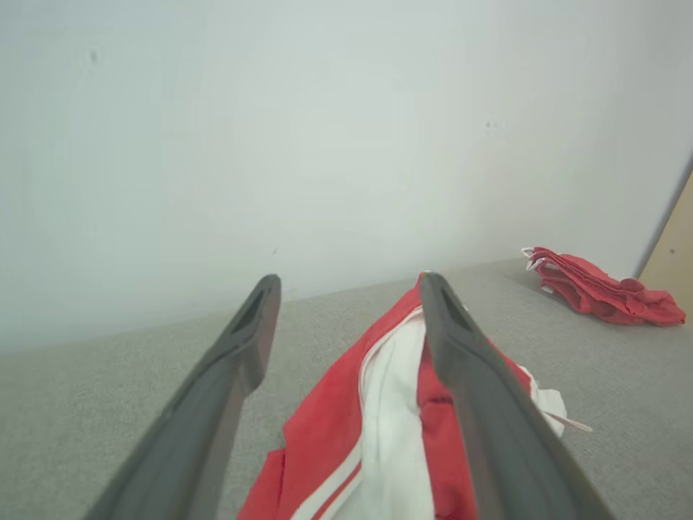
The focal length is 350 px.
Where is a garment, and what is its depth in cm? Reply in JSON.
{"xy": [620, 302], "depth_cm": 39.3}
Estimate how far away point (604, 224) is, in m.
0.916
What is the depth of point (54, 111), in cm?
33.7
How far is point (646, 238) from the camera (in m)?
1.075
